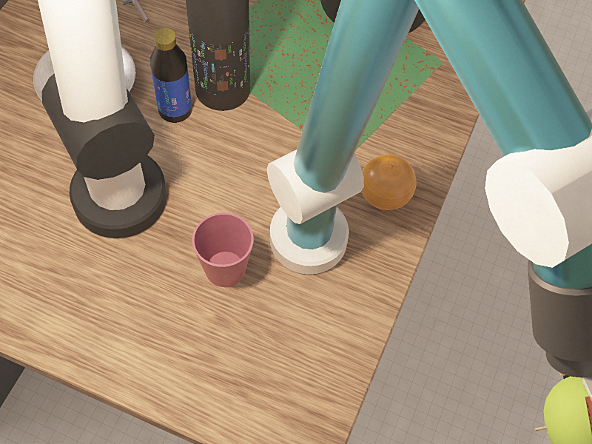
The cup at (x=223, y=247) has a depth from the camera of 1.19 metres.
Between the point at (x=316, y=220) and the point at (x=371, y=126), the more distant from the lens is the point at (x=371, y=126).
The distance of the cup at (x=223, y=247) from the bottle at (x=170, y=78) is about 0.26 metres.
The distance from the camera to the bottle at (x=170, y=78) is 1.21 metres.
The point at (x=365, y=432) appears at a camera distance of 2.01 metres.
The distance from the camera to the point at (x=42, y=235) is 1.20 metres.
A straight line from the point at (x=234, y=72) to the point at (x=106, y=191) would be 0.27 metres long.
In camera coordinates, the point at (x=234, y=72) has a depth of 1.25 metres.
